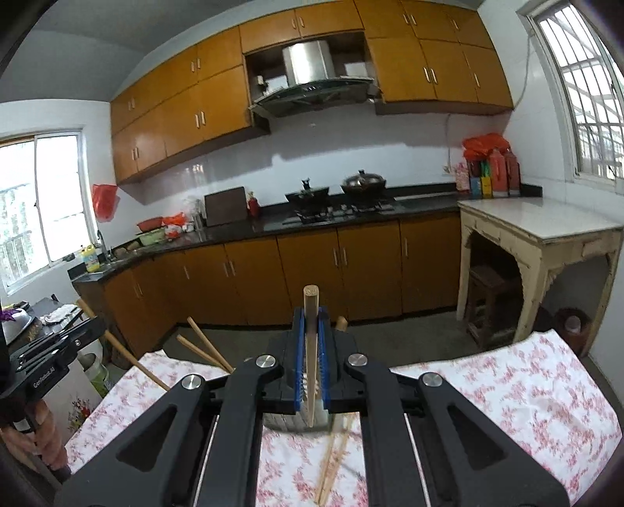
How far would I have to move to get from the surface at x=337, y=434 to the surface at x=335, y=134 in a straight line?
Roughly 6.3 feet in a straight line.
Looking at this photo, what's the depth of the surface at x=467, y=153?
About 5.1 feet.
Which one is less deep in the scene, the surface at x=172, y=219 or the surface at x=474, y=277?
The surface at x=474, y=277 is closest.
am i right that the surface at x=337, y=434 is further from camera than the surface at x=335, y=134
No.
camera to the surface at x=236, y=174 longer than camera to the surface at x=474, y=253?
Yes.
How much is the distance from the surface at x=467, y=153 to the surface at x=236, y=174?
Approximately 6.6 feet.
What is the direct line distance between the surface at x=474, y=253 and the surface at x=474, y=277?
Estimated: 0.8 feet.
